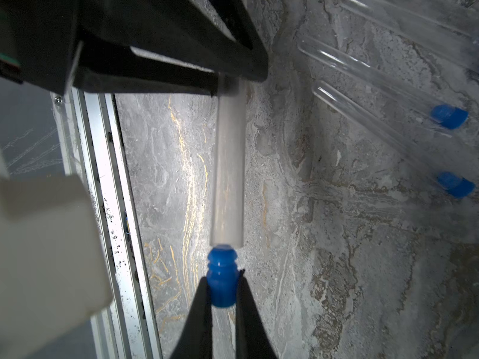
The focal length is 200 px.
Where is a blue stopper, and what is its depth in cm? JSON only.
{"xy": [221, 279], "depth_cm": 8.6}
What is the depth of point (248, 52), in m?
0.09
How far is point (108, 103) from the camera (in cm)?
25.2
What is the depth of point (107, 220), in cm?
25.3
